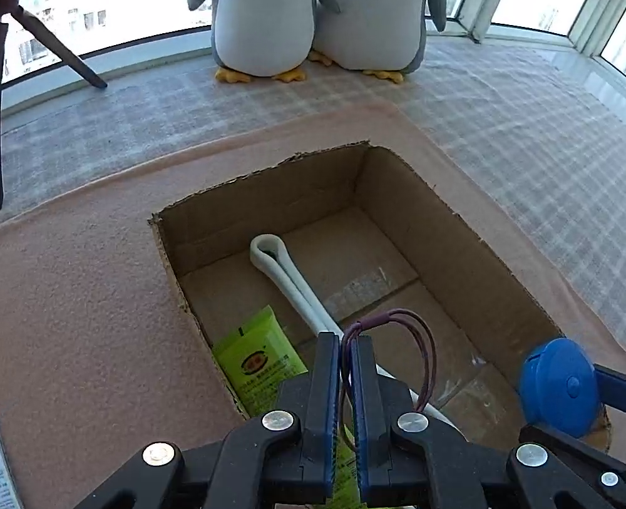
Q1. If you measured straight from the spot at pixel [248, 312] to the spot at pixel [375, 398] with a ruler, what would you get? I need it in centimetres. Digits only.
A1. 16.3

Q2. Not the pixel distance, the real one: how far is the spot at pixel [369, 208] from the spot at pixel [215, 111]? I need it in centimetres. Digits only.
A2. 19.7

Q3. If you measured from the camera, how much farther would the spot at pixel [248, 312] be than the spot at pixel [496, 503]? I need it in centimetres. Digits only.
A3. 18.3

